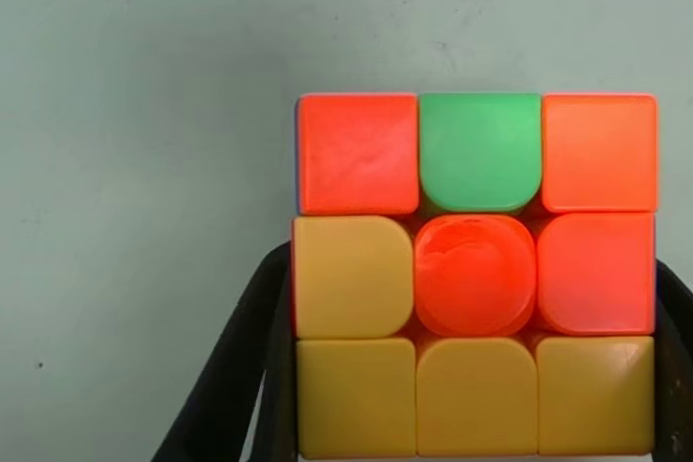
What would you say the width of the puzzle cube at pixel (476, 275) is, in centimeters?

I'd put it at 2.0 centimeters.

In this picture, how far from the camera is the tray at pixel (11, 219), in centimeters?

17.6 centimeters from the camera.

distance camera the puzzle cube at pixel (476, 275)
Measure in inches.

It's 4.4 inches away.

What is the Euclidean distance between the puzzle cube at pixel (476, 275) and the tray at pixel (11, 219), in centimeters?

It comes to 13.6 centimeters.

